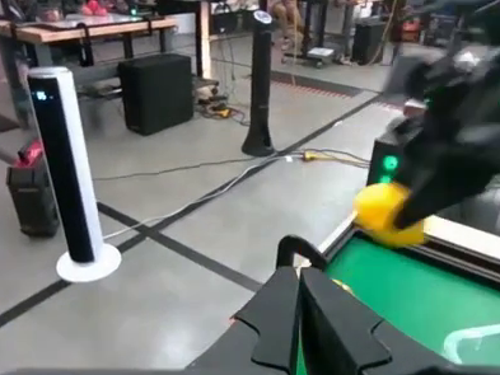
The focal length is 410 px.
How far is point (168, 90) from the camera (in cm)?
351.5
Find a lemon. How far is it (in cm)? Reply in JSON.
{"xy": [388, 210], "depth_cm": 36.5}
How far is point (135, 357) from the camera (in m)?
1.572
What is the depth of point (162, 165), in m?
2.999
